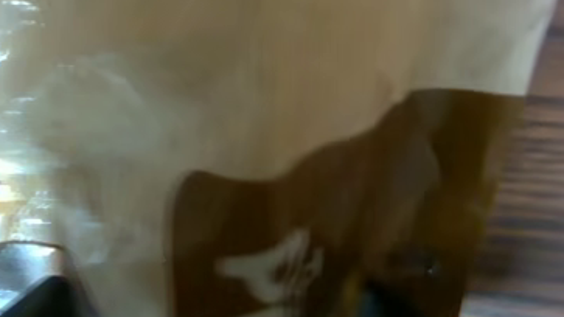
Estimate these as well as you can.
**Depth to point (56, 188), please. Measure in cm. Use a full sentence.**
Point (56, 188) has a depth from the camera of 8.5 centimetres.

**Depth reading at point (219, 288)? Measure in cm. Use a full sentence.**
The photo places point (219, 288) at a depth of 8.9 centimetres.

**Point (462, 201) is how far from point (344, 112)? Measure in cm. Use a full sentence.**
The Euclidean distance from point (344, 112) to point (462, 201) measures 2.6 centimetres.

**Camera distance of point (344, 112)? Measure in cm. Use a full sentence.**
The distance from the camera to point (344, 112) is 7.9 centimetres.

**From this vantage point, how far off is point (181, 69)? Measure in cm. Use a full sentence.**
As far as I can tell, point (181, 69) is 7.8 centimetres from the camera.

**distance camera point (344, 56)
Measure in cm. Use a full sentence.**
Relative to the camera, point (344, 56) sits at a depth of 7.7 centimetres.

